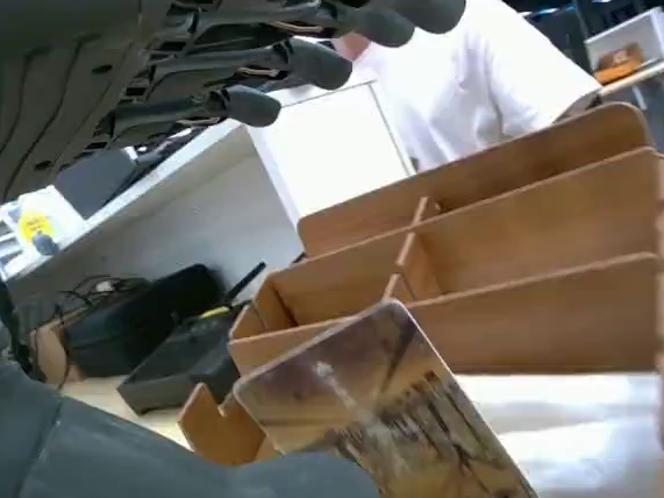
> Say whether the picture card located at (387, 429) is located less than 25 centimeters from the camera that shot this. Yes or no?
yes
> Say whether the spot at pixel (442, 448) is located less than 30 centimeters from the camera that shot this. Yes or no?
yes
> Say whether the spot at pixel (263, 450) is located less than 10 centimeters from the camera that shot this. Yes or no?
no
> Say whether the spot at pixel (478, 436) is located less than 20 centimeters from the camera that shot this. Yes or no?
yes
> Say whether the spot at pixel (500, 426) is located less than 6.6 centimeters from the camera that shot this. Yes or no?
no
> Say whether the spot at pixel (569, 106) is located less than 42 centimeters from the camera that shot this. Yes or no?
no
